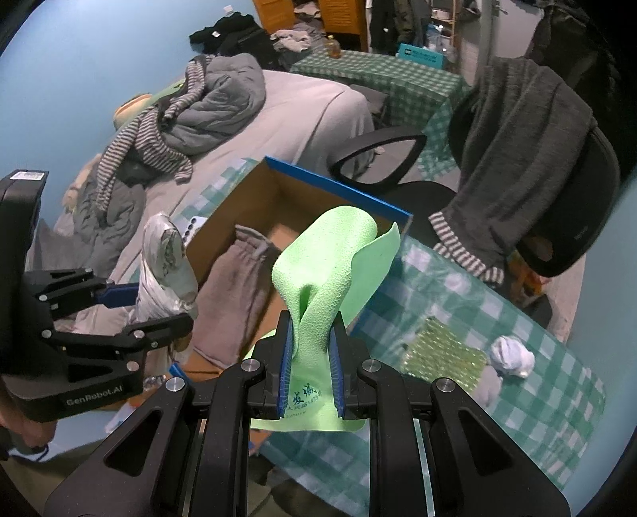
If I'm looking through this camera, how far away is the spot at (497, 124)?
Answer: 36.0 cm
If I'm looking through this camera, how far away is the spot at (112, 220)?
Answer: 83.8 cm
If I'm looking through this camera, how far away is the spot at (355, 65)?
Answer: 125.2 cm
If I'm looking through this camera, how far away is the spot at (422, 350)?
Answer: 26.2 cm
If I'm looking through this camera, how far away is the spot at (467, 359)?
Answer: 23.6 cm
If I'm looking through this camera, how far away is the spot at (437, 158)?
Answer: 124.6 cm
